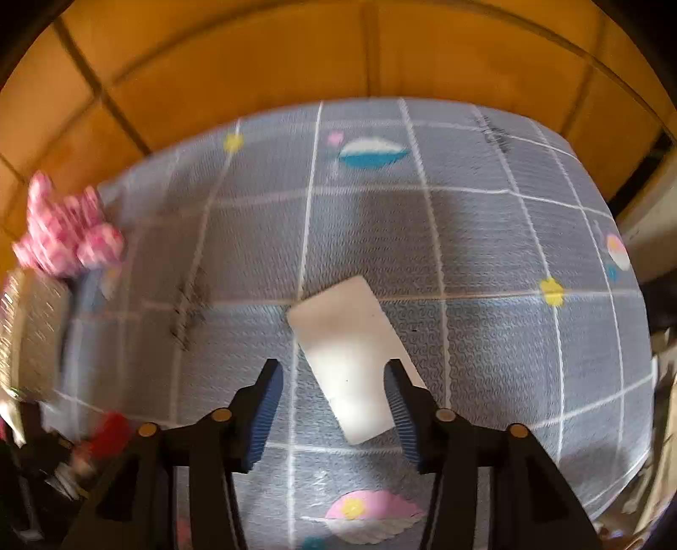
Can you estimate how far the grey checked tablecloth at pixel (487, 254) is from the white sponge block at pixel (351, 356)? About 13.6 centimeters.
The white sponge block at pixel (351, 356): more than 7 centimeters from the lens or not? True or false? True.
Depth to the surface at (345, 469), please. About 14.4 centimeters.
